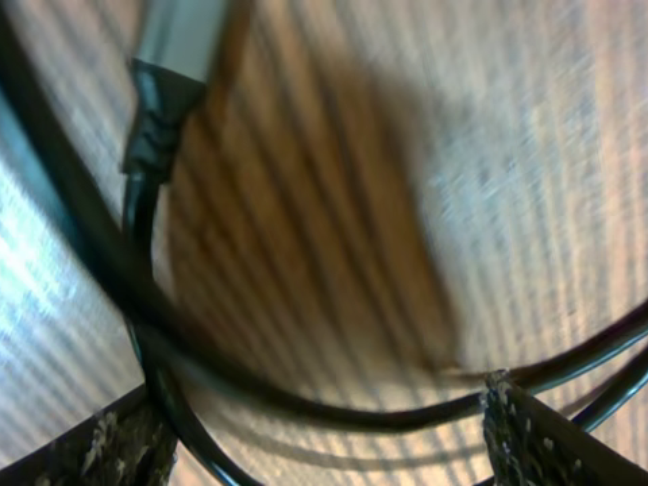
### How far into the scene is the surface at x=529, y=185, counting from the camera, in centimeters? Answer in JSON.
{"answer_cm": 8.8}

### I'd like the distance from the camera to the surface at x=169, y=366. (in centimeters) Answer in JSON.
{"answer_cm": 9.4}

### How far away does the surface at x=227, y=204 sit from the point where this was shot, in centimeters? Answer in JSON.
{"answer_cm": 8.0}

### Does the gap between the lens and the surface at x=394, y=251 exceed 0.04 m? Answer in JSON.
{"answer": true}

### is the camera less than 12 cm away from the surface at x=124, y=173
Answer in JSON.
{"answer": true}

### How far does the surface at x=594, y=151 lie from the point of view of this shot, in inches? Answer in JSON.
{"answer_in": 3.4}

